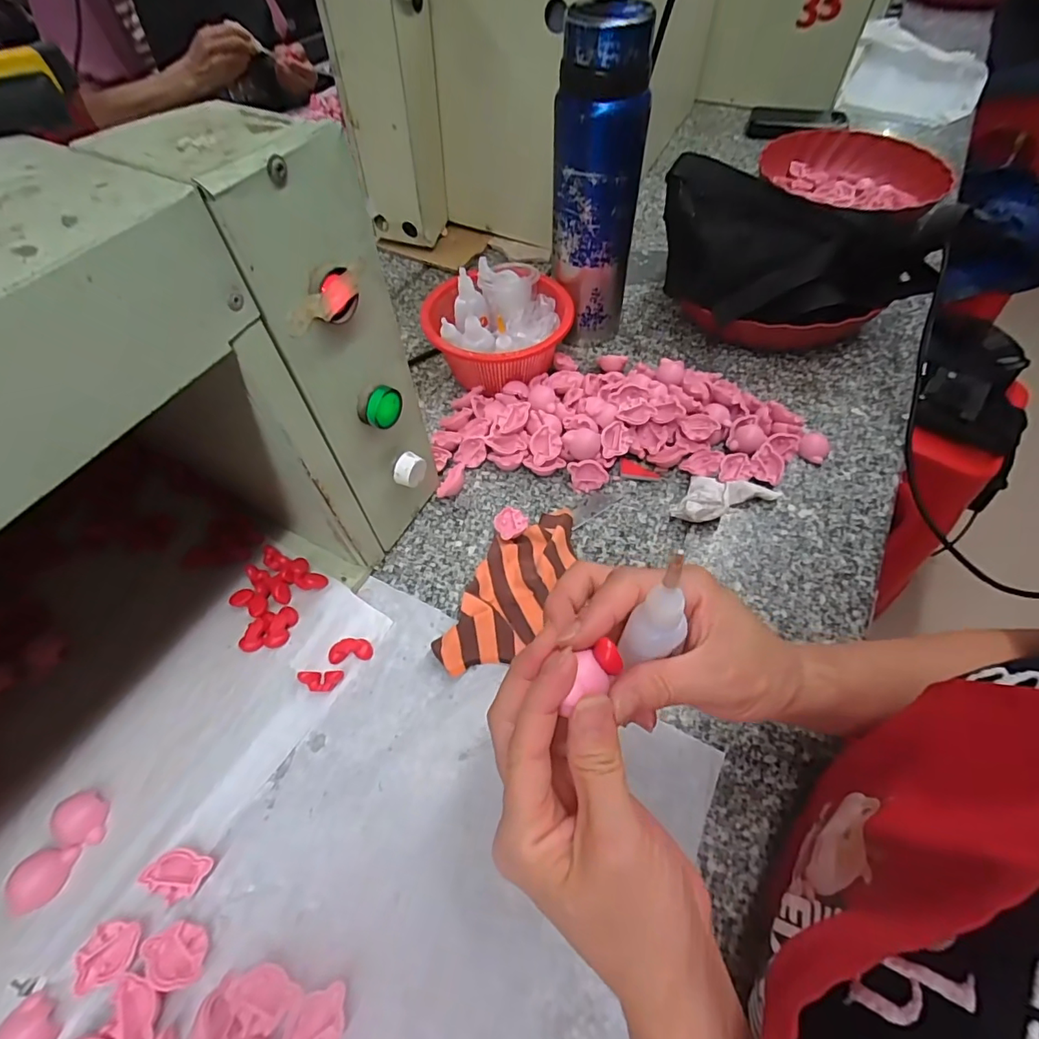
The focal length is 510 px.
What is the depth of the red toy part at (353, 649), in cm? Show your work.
Opposite edges: (328, 654), (373, 647)
Actual size ≈ 3.4 cm
Size in the image = sqrt((373 - 328)^2 + (654 - 647)^2) = 46 px
Distance = focal length * actual size / size in the image = 510 * 3.4 / 46 = 37.7 cm
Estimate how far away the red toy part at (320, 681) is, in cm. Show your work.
Opposite edges: (297, 677), (344, 675)
Actual size ≈ 3.5 cm
Size in the image = sqrt((344 - 297)^2 + (677 - 675)^2) = 47 px
Distance = focal length * actual size / size in the image = 510 * 3.5 / 47 = 38.0 cm
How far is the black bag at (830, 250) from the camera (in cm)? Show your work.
Opposite edges: (665, 231), (934, 283)
Actual size ≈ 27.5 cm
Size in the image = sqrt((934 - 665)^2 + (283 - 231)^2) = 274 px
Distance = focal length * actual size / size in the image = 510 * 27.5 / 274 = 51.2 cm
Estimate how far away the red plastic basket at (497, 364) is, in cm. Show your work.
Opposite edges: (420, 321), (574, 321)
Actual size ≈ 16.2 cm
Size in the image = 574 - 420 = 154 px
Distance = focal length * actual size / size in the image = 510 * 16.2 / 154 = 53.6 cm
